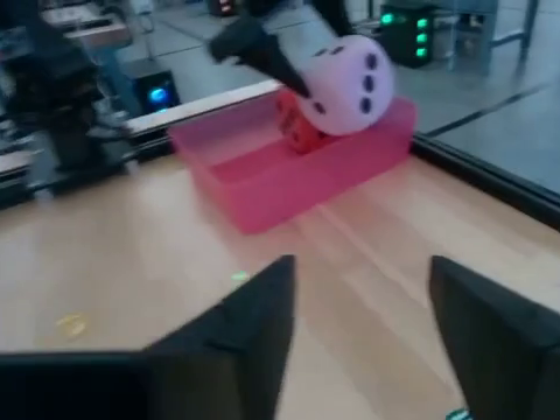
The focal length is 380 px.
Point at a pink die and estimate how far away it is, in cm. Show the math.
Position in the image: (348, 76)
Edges: (305, 115), (389, 58)
Size in the image = √((389 − 305)² + (115 − 58)²) = 102 px
Real size ≈ 10.6 cm
Distance from the camera = focal length × real size ÷ size in the image = 380 × 10.6 ÷ 102 = 39.5 cm
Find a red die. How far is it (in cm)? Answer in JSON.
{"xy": [308, 139], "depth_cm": 46.5}
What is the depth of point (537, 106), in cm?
244.9
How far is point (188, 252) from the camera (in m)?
0.372
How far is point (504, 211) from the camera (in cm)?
38.0
